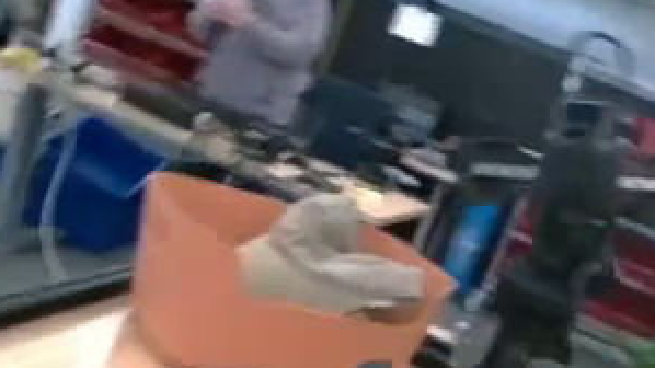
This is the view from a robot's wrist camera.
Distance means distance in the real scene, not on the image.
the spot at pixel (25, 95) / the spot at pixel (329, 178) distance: 137 centimeters.
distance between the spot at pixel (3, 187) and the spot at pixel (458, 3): 300 centimeters.
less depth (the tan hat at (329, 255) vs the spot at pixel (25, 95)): The tan hat at (329, 255).
